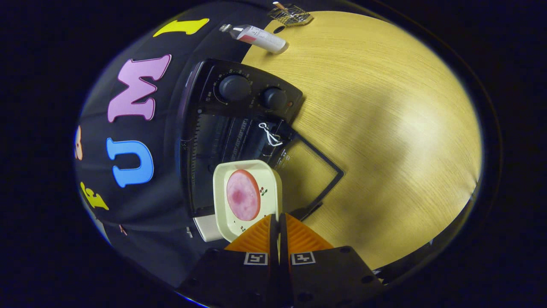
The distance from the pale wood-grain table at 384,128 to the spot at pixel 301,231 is 7 inches.
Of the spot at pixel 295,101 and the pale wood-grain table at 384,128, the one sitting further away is the spot at pixel 295,101.
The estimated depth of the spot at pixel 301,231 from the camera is 4 inches.
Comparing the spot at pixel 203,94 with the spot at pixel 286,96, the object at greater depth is the spot at pixel 286,96.
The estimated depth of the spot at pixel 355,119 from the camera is 7 inches.
